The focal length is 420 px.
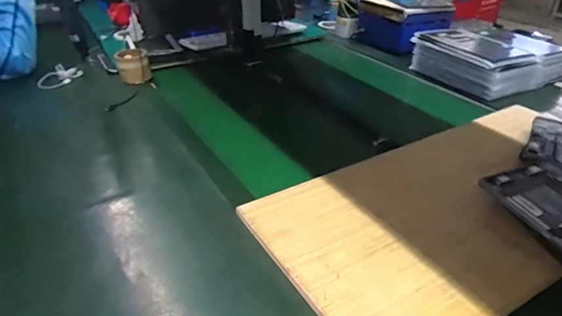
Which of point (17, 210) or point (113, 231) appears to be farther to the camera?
point (17, 210)

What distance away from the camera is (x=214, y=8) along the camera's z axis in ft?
4.629

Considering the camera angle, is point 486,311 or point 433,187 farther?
point 433,187

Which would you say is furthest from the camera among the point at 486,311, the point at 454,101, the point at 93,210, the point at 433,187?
the point at 454,101

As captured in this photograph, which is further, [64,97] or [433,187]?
[64,97]

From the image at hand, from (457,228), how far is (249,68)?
88.5 cm

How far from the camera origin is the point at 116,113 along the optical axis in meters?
1.083

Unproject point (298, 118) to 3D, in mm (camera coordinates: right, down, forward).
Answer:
(50, -114, 1207)

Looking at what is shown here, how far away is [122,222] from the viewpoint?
68.9cm

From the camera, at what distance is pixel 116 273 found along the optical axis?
0.600 m

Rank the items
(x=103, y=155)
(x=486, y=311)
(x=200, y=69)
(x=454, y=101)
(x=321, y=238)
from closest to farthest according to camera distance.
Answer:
(x=486, y=311), (x=321, y=238), (x=103, y=155), (x=454, y=101), (x=200, y=69)

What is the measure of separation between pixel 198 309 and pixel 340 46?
1136 millimetres

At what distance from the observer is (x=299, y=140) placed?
1.223 meters

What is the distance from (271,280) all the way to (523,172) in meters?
0.448

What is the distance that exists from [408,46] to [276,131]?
48.4cm

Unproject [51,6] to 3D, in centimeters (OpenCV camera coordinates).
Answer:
(-114.5, -75.3, 210.0)

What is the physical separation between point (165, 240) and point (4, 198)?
392 millimetres

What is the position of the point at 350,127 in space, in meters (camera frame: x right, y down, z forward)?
(0.202, -0.088, 1.220)

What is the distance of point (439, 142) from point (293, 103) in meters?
0.500

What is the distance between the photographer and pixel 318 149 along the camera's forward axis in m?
1.232

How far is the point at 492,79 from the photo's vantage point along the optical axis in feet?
3.307

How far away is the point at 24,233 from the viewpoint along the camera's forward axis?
0.703m

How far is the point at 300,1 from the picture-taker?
2.133 meters
